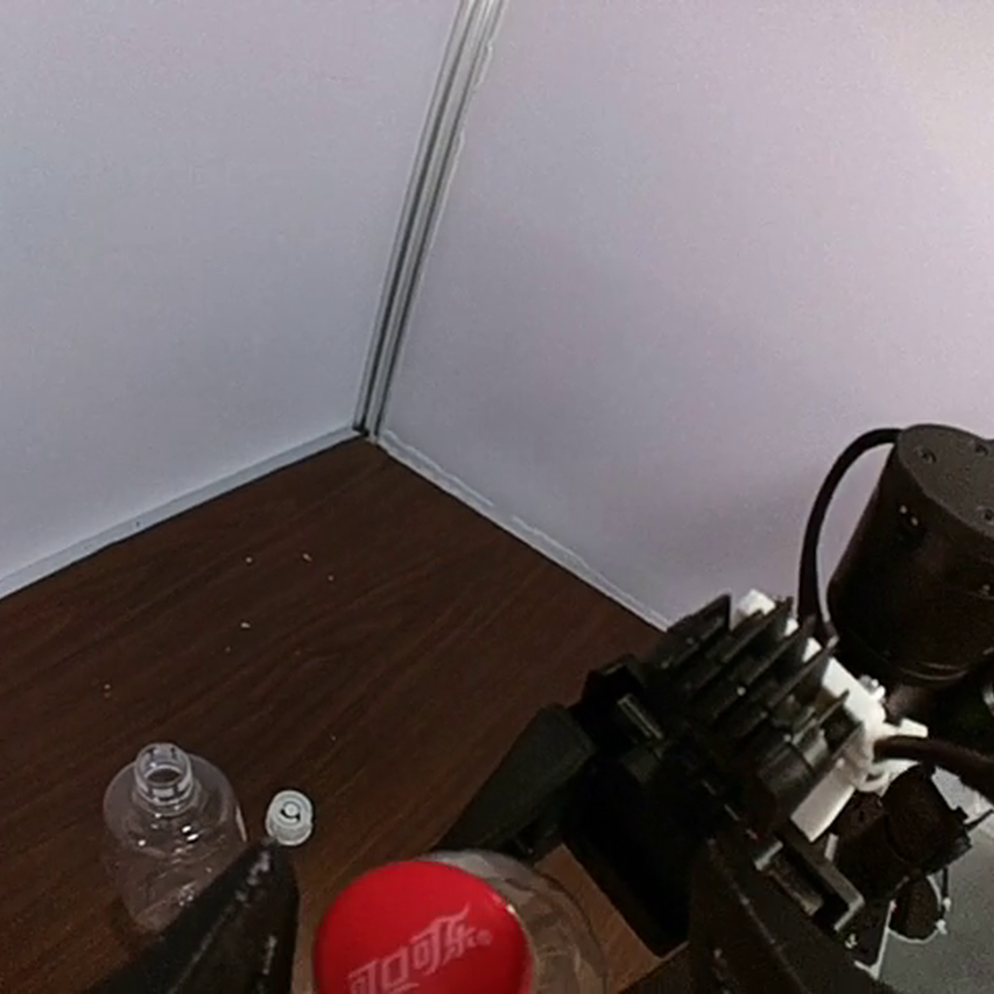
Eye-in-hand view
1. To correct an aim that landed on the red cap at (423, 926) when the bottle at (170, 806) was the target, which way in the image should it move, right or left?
Left.
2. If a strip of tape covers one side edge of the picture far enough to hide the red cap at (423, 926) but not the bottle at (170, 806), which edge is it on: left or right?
Right.
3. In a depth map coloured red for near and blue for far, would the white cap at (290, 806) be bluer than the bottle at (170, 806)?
Yes.
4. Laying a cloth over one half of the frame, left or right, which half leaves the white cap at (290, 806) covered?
Left.
